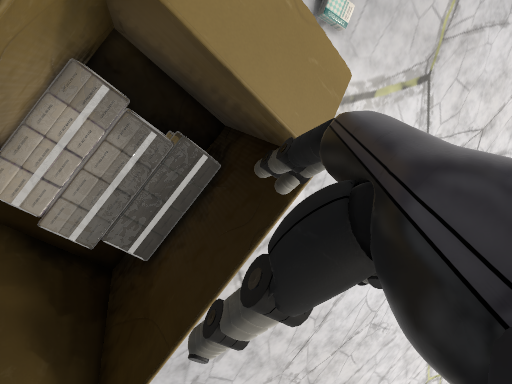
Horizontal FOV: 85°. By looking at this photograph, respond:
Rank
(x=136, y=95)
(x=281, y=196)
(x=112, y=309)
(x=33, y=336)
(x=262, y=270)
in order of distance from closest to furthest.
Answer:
(x=262, y=270) → (x=281, y=196) → (x=33, y=336) → (x=112, y=309) → (x=136, y=95)

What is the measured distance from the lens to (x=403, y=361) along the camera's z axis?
1.243 meters

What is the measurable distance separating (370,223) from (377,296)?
3.575 feet

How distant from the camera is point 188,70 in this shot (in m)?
0.346

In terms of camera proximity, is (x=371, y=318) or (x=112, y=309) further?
(x=371, y=318)

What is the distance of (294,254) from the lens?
0.270 feet

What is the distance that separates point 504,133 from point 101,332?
132.7 cm

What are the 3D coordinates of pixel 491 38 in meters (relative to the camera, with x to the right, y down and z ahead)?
(0.692, -0.451, 0.816)

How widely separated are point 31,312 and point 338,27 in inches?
29.68

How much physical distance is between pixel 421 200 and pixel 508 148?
4.376 feet

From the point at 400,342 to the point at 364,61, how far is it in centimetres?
113.5

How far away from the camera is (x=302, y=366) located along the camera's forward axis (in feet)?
3.186

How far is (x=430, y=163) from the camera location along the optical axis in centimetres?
6.2

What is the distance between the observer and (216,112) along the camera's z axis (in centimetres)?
50.6

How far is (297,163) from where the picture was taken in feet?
0.511

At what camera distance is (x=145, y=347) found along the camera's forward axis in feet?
1.092

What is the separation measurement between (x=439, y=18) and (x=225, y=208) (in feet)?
2.559

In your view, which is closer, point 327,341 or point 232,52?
point 232,52

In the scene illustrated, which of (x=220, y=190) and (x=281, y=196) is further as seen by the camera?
(x=220, y=190)

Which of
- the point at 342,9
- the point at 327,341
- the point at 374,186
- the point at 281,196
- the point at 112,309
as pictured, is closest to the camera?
the point at 374,186

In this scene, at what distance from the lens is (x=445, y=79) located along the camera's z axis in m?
0.798

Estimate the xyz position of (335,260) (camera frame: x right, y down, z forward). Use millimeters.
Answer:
(22, 19, 76)

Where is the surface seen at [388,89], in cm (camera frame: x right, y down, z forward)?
(34.9, -27.0, 73.2)
